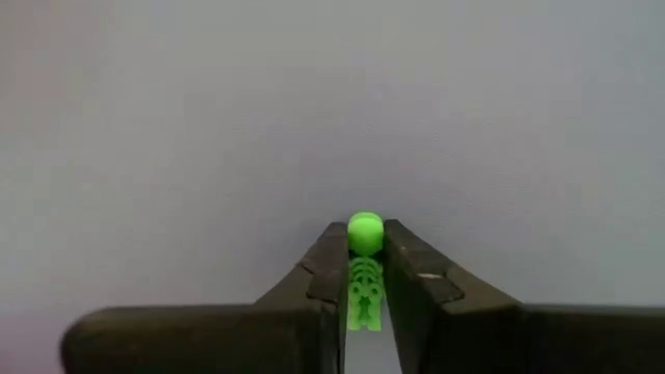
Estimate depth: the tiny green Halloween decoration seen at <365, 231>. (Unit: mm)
96

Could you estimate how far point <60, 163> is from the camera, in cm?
10.0

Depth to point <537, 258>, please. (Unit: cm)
10.2

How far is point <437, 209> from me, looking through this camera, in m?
0.102

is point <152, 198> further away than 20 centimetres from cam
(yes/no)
no

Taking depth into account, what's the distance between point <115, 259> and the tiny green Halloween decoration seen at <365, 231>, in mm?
76

